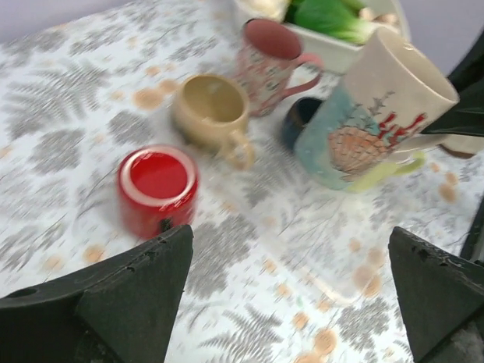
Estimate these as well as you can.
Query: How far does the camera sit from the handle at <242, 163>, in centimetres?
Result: 43.3 centimetres.
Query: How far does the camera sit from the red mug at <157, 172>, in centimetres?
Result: 35.2 centimetres.
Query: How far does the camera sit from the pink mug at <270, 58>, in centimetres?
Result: 44.0 centimetres.
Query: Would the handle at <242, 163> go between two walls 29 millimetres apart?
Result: No.
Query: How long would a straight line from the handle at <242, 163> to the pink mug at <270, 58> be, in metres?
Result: 0.144 metres.
